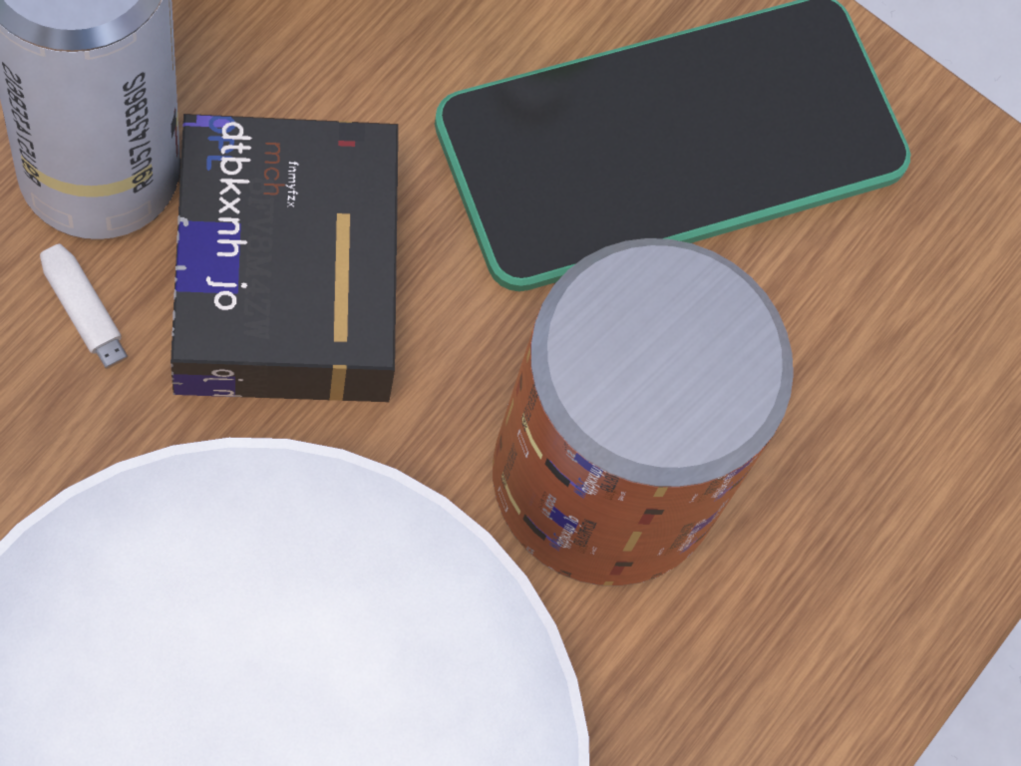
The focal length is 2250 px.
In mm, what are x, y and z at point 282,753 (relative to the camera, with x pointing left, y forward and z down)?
(69, 678, 112)

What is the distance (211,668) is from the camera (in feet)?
2.247

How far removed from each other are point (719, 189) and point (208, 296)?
17.8 cm

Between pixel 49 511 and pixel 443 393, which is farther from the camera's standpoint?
pixel 443 393

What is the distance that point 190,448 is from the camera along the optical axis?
2.176 feet

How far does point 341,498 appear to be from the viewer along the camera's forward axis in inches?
26.67

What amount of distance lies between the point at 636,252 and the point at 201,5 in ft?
0.711

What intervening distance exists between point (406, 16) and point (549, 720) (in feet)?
0.848

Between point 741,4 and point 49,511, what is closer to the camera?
point 49,511

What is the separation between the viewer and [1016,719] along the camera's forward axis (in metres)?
1.640

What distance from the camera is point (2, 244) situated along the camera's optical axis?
2.395 ft

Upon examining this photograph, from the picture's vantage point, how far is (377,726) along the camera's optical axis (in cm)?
68.4

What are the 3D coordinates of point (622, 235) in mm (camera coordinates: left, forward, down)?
(-37, 747, -49)

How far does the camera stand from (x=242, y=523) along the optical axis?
0.682 meters

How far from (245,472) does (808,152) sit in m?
0.229

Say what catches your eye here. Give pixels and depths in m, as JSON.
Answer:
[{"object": "plug", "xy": [83, 305], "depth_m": 0.719}, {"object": "box", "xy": [285, 259], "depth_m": 0.706}]

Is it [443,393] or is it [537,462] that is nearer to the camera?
[537,462]

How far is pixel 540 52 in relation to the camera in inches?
30.61
